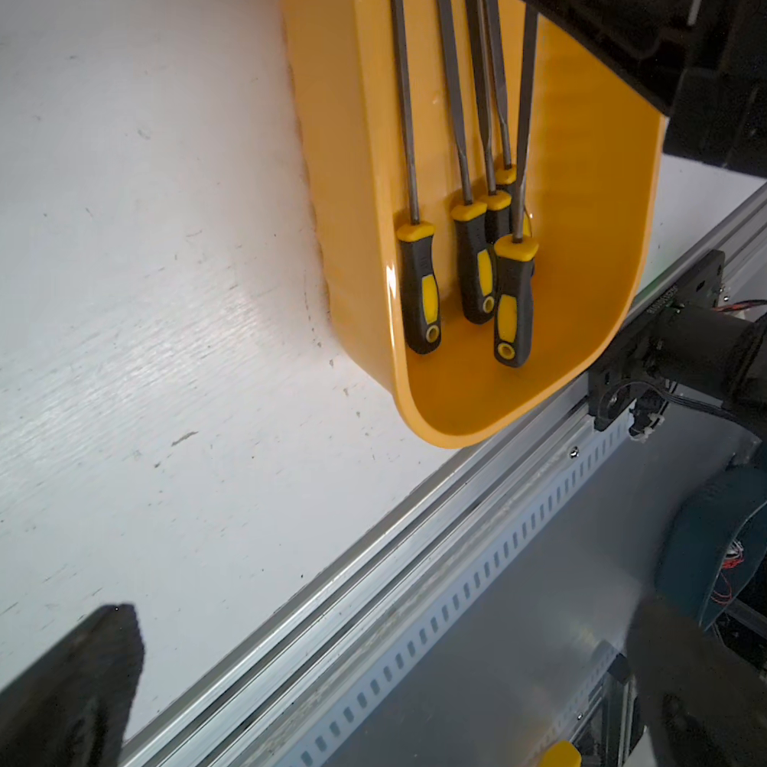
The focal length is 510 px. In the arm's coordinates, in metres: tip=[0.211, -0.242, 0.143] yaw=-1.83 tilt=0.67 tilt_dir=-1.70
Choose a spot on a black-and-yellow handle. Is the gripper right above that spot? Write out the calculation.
Black-and-yellow handle: at (515, 254)
Spot straight below the gripper: (169, 366)
Gap right in the picture ≈ 0.154 m
Gap up in the picture ≈ 0.024 m
Picture right, in the arm's axes = (cos(yaw), sin(yaw)) = (cos(-1.83), sin(-1.83)) = (-0.256, -0.967)
Picture up, in the arm's axes = (-sin(yaw), cos(yaw)) = (0.967, -0.256)
Move = gap right × picture right + gap up × picture up = 0.154 × (-0.256, -0.967) + 0.024 × (0.967, -0.256) = (-0.016, -0.155) m
Target = tip + move = (0.211, -0.242) + (-0.016, -0.155) = (0.195, -0.397) m
Length of the move = √((-0.016)² + (-0.155)²) = 0.156 m
Lined up (within 0.02 m)? 0.156 ≥ 0.02, so no
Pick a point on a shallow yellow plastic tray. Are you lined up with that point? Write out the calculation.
Shallow yellow plastic tray: at (597, 129)
Spot straight below the gripper: (169, 366)
Gap right in the picture ≈ 0.210 m
Gap up in the picture ≈ 0.075 m
Picture right, in the arm's axes = (cos(yaw), sin(yaw)) = (cos(-1.83), sin(-1.83)) = (-0.256, -0.967)
Picture up, in the arm's axes = (-sin(yaw), cos(yaw)) = (0.967, -0.256)
Move = gap right × picture right + gap up × picture up = 0.210 × (-0.256, -0.967) + 0.075 × (0.967, -0.256) = (0.019, -0.222) m
Target = tip + move = (0.211, -0.242) + (0.019, -0.222) = (0.230, -0.464) m
Length of the move = √(0.019² + (-0.222)²) = 0.223 m
Lined up (within 0.02 m)? 0.223 ≥ 0.02, so no
